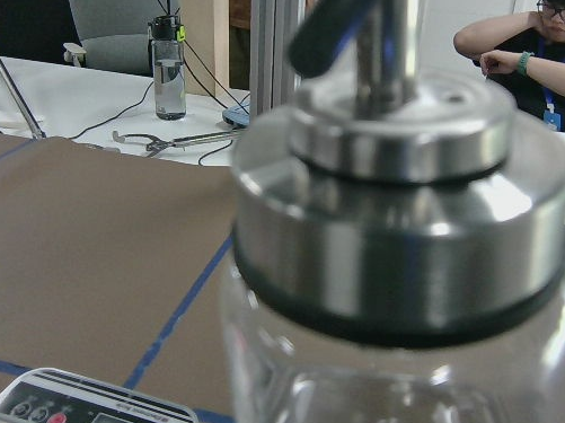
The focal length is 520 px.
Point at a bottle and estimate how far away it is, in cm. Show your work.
Location: (165, 29)
Endpoints: (165, 16), (168, 118)
Size in the image = √((168 − 165)² + (118 − 16)²) = 102 px
Real size ≈ 23.4 cm
Distance = focal length × real size ÷ size in the image = 520 × 23.4 ÷ 102 = 119.3 cm
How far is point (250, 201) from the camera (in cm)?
23.3
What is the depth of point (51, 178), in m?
0.714
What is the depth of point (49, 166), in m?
0.744
